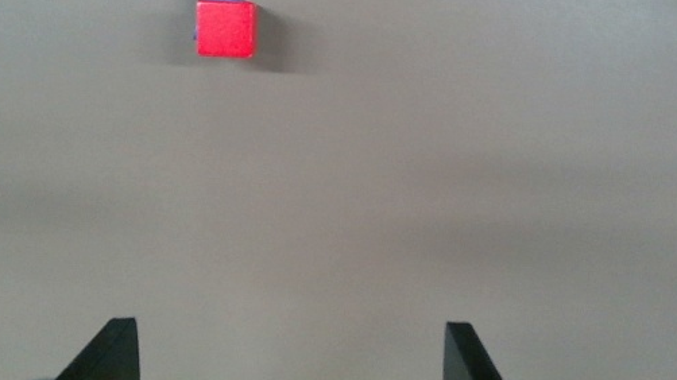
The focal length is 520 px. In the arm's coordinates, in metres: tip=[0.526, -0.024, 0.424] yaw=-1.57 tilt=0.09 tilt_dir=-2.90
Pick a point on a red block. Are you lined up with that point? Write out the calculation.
Red block: pixel (224, 22)
Going straight down, the gripper lands at: (308, 120)
Error right in the image ≈ -0.077 m
Error up in the image ≈ 0.105 m
Image right, in the arm's axes = (cos(yaw), sin(yaw)) = (cos(-1.57), sin(-1.57)) = (0.001, -1.000)
Image up, in the arm's axes = (-sin(yaw), cos(yaw)) = (1.000, 0.001)
Move = error right * image right + error up * image up = -0.077 * (0.001, -1.000) + 0.105 * (1.000, 0.001) = (0.105, 0.077) m
Target = tip + move = (0.526, -0.024) + (0.105, 0.077) = (0.631, 0.053) m
Length of the move = sqrt(0.105^2 + 0.077^2) = 0.130 m
Lined up (within 0.02 m)? 0.130 >= 0.02, so no
